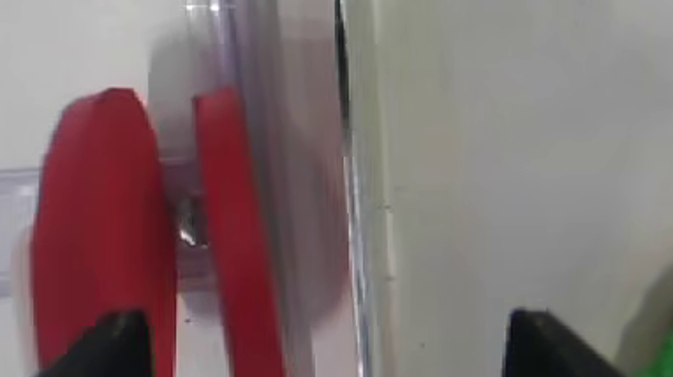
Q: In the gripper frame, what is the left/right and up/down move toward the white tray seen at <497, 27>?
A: right by 43 millimeters; up by 20 millimeters
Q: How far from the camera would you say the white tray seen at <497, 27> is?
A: 211 millimeters
